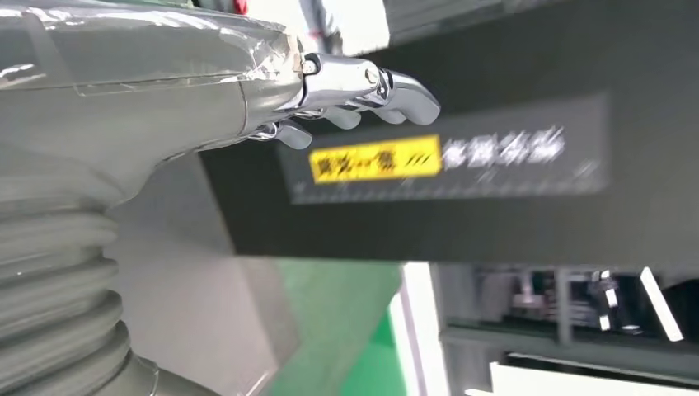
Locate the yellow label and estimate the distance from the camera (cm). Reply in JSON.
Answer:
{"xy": [376, 159], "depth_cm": 23.7}

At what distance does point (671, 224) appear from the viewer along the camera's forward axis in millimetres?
176

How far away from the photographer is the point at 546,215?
201mm

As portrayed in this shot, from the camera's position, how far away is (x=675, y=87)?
0.512ft

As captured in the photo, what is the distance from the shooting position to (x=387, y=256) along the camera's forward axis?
262 mm

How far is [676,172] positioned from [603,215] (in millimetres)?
36

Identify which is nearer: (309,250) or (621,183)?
(621,183)

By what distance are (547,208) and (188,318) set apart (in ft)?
0.93

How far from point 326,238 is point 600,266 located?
181 mm

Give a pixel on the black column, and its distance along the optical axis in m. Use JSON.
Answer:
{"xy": [511, 164], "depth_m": 0.200}

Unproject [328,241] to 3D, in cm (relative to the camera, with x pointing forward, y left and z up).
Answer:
(28.3, 1.7, -3.7)

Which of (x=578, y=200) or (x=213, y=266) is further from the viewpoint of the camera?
(x=213, y=266)

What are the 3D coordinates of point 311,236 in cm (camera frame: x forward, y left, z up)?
(28.9, 3.1, -3.3)

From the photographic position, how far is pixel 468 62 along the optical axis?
190 mm

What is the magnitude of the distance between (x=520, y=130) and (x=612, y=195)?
0.06 m

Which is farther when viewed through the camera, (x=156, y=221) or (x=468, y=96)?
(x=156, y=221)

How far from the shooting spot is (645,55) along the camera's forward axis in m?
0.16

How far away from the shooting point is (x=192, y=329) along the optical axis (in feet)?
0.98

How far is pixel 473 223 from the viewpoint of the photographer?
0.730 feet
